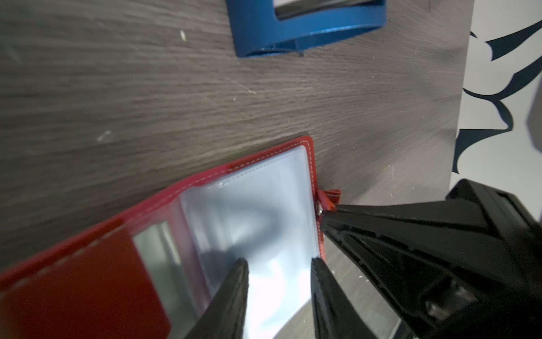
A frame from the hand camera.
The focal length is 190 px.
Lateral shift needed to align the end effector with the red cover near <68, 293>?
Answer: 2.5 inches to the left.
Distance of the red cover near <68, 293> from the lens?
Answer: Maybe 2.3 inches.
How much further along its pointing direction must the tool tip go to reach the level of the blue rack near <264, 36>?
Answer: Around 1.0 inches forward.
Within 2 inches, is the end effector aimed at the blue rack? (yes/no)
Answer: No.
